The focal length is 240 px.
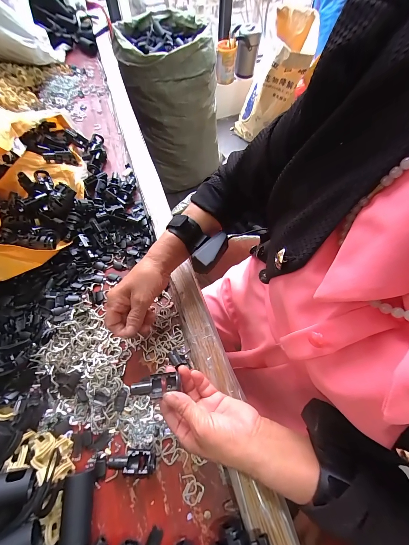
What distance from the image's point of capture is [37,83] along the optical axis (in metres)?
0.687

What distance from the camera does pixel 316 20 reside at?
3.708ft

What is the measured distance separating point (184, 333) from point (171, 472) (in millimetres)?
167

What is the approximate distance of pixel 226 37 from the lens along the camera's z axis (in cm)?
138.1

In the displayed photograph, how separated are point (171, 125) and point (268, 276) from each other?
38.89 inches

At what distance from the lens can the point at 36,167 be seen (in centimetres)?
49.5

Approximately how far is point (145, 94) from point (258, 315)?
0.989m

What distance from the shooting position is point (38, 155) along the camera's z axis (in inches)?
19.79

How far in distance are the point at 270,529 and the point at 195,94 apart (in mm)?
1161

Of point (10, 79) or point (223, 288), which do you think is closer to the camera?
point (223, 288)

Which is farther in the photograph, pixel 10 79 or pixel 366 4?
pixel 10 79

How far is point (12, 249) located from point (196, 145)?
0.989m

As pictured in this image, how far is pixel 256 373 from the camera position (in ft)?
1.222

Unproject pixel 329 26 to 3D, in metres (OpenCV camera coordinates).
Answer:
(0.671, -1.323, 1.284)

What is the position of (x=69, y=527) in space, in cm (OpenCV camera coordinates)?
(-14.0, 26.4, 24.8)

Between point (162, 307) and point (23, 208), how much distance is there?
0.304 m

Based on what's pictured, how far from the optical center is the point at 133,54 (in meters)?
0.805

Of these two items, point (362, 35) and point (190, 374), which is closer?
point (362, 35)

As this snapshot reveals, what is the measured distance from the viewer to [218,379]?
326 mm

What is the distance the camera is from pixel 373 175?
16.5 cm

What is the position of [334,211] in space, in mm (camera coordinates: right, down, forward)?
(100, -48, 186)

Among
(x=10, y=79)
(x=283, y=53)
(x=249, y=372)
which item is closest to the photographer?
(x=249, y=372)

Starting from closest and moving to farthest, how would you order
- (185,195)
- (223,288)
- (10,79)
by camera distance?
(223,288), (10,79), (185,195)
